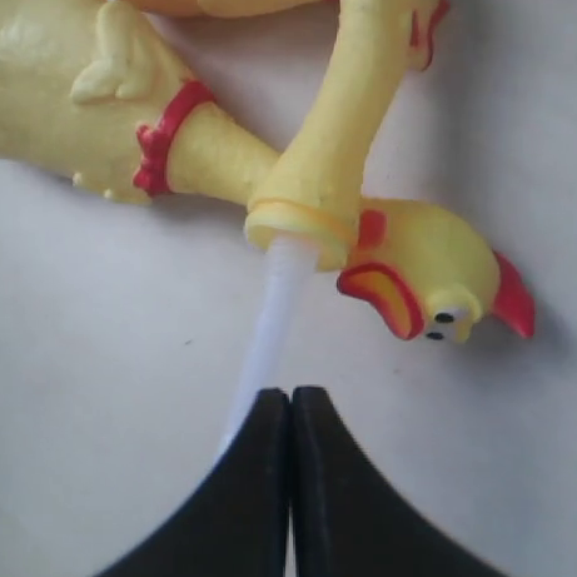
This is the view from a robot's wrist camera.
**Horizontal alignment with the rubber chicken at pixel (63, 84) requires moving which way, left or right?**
Left

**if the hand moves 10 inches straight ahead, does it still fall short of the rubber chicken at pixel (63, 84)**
Nope

